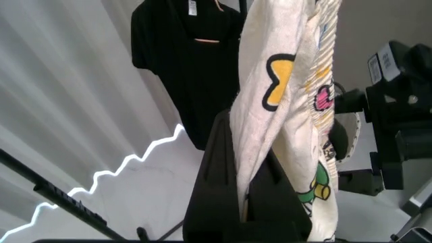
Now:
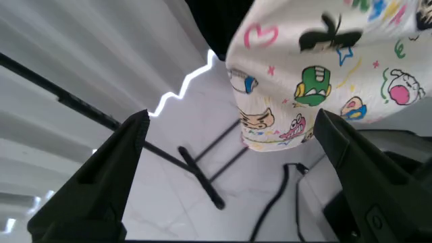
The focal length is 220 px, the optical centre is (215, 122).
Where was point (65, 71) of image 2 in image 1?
[40, 140]
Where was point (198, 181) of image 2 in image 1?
out of view
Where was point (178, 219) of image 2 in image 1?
out of view
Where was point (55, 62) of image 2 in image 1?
[33, 131]
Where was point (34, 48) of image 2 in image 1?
[17, 117]
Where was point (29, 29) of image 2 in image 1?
[19, 101]
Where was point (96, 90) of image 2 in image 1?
[65, 159]
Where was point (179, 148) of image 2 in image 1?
[138, 229]
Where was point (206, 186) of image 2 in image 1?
out of view
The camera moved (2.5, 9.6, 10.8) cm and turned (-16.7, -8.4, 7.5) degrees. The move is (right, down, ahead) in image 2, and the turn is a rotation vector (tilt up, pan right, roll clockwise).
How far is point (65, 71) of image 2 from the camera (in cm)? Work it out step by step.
In image 1: (40, 140)
Lens distortion: small
With the camera's turn undone = (40, 140) rotated by (16.7, 8.4, -7.5) degrees = (86, 96)
Disparity in y = 96 − 71 = 25 px
Pixels from centre = 96 − 122 = -26 px
Depth = (focal length × move down − pixels from centre × move ahead) / disparity = (220 × 9.6 − (-26) × 10.8) / 25 = (2112 − (-280.8)) / 25 = 2392.8 / 25 = 95.7 cm
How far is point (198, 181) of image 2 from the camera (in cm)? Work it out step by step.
In image 1: out of view, so can't triangulate
Estimated depth ≈ 108.7 cm
